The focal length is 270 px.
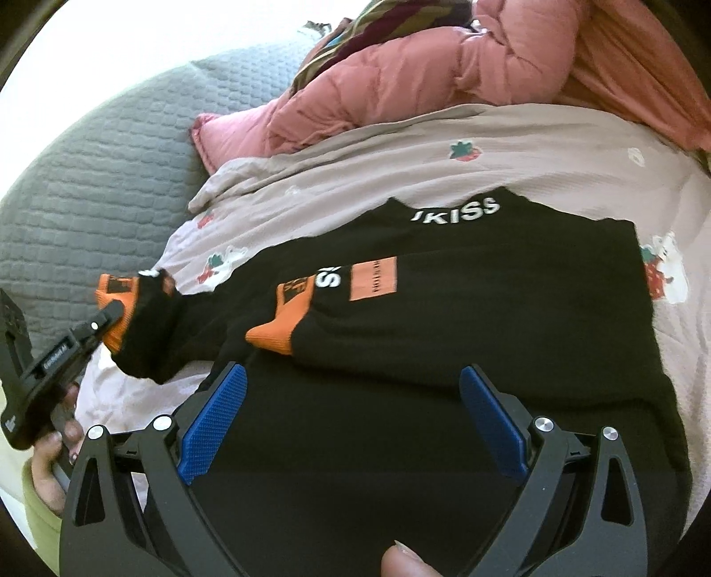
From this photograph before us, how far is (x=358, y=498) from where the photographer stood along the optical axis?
122mm

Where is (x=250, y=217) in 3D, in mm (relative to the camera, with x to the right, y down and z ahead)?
(-187, -134, 457)

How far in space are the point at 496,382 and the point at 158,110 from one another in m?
1.032

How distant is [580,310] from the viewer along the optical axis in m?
0.143

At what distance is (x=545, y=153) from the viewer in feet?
0.867

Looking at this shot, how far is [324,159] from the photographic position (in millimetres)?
490

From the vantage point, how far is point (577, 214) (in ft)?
0.640

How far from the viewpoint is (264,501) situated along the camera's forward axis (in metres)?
0.134

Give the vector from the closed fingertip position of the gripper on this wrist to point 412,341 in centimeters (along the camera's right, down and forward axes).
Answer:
(3.8, -0.3, 4.5)

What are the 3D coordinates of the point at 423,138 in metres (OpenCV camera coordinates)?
(0.116, -0.253, 0.391)

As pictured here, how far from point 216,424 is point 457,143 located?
1.417 ft

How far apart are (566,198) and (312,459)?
1.081ft

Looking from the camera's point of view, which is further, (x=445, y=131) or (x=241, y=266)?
(x=445, y=131)

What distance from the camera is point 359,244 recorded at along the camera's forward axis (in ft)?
0.919

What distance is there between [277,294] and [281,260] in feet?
0.194

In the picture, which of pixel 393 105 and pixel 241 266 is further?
pixel 393 105

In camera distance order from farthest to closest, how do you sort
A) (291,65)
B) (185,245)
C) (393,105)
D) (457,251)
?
(291,65) > (185,245) > (393,105) > (457,251)

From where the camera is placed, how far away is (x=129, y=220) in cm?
53.7

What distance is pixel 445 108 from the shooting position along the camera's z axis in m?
0.394

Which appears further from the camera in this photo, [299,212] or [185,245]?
[185,245]

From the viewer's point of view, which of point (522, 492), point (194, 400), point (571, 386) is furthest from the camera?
point (571, 386)

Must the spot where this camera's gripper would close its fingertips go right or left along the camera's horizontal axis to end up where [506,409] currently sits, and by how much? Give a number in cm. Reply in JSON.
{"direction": "right", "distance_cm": 5.1}

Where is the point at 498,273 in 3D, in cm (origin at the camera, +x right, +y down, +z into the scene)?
(11.4, -1.4, 19.3)

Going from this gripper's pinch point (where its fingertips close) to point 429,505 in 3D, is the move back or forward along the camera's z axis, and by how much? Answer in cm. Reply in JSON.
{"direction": "back", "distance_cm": 2.4}

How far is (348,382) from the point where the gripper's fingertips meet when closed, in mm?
58

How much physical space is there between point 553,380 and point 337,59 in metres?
0.661
